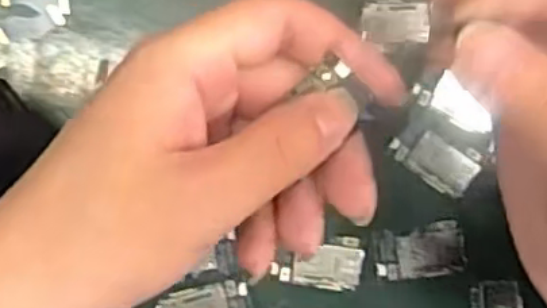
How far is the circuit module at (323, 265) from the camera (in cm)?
32.7
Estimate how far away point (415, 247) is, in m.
0.33
